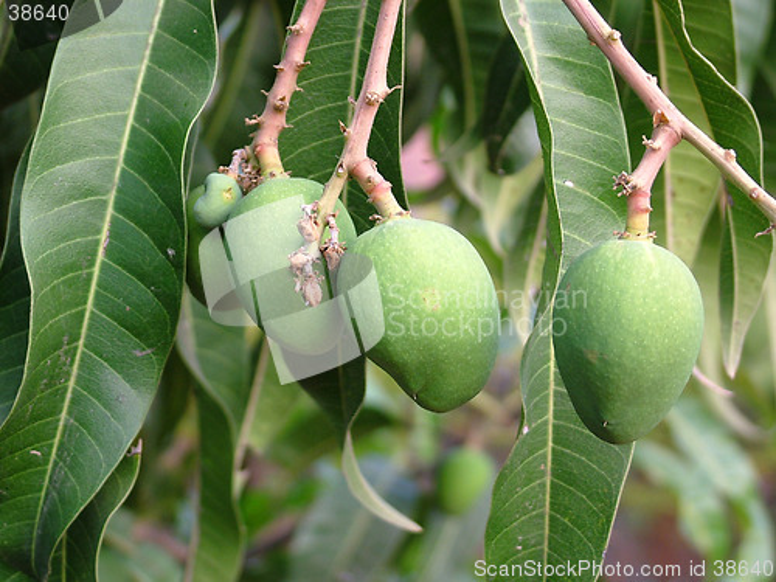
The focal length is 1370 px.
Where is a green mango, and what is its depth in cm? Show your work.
Position in the image: (626, 336)
Edge pixels: (616, 443), (633, 241)
Apparent size = √((633 - 616)² + (443 - 241)²) = 203 px
Physical size ≈ 7.2 cm
Distance from the camera = focal length × physical size / apparent size = 1370 × 7.2 / 203 = 48.6 cm
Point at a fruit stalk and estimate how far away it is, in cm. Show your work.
Position in the image: (646, 180)
Edge pixels: (629, 238), (660, 115)
Apparent size = √((660 - 629)² + (238 - 115)²) = 127 px
Physical size ≈ 4.8 cm
Distance from the camera = focal length × physical size / apparent size = 1370 × 4.8 / 127 = 51.8 cm
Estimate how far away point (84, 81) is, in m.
0.555
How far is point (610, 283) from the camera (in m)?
0.486
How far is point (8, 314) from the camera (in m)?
0.584
